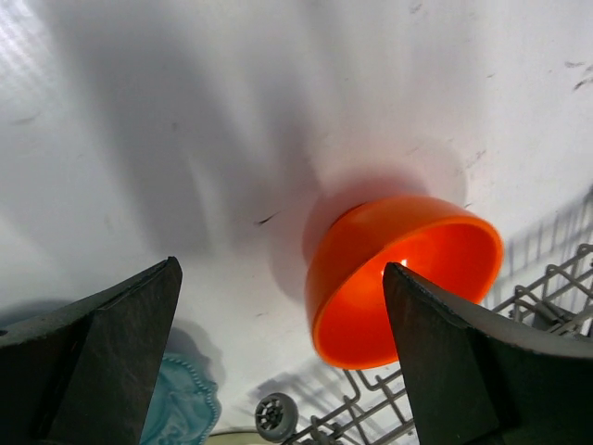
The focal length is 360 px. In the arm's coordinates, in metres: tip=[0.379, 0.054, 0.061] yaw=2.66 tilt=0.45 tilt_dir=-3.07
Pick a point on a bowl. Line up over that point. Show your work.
Bowl: pixel (356, 313)
Spot straight below the gripper: (247, 204)
Error right in the image ≈ 0.055 m
Error up in the image ≈ -0.074 m
Image right, in the arm's axes = (cos(yaw), sin(yaw)) = (cos(2.66), sin(2.66)) = (-0.886, 0.463)
Image up, in the arm's axes = (-sin(yaw), cos(yaw)) = (-0.463, -0.886)
Move = error right · image right + error up · image up = 0.055 · (-0.886, 0.463) + (-0.074) · (-0.463, -0.886) = (-0.014, 0.091) m
Goal = tip + move = (0.379, 0.054) + (-0.014, 0.091) = (0.365, 0.145) m
Distance to move = √((-0.014)² + 0.091²) = 0.092 m
Lined up to begin with (within 0.02 m)? 0.092 ≥ 0.02, so no
